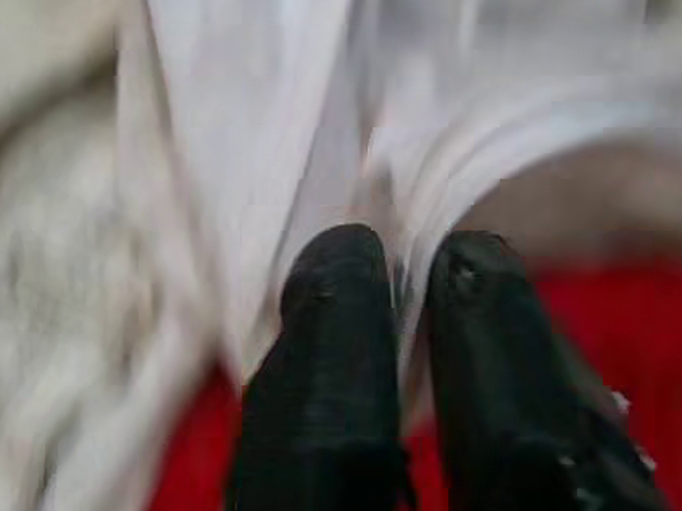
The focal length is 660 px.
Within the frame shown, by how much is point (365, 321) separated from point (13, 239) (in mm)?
197

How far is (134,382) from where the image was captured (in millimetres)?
190

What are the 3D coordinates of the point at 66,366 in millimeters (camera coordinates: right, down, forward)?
(-86, 35, 209)

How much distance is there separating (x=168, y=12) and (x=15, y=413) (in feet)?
0.452

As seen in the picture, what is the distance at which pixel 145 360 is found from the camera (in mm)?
190

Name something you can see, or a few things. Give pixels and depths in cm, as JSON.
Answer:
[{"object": "white cloth", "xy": [405, 261], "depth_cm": 9.3}]

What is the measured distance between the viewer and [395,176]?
0.371 feet

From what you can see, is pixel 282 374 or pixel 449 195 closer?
pixel 282 374

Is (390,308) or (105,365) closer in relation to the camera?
(390,308)

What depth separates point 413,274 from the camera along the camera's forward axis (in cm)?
9.2

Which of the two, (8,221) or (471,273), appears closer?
(471,273)

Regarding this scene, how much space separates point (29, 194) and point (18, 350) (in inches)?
2.22

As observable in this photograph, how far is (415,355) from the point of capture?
0.091 meters

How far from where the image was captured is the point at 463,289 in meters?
0.079

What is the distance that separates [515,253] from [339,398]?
0.035m

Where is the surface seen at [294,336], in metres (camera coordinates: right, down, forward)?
(-0.005, 0.008, 0.069)

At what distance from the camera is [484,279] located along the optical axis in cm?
7.9

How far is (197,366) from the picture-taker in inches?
7.23
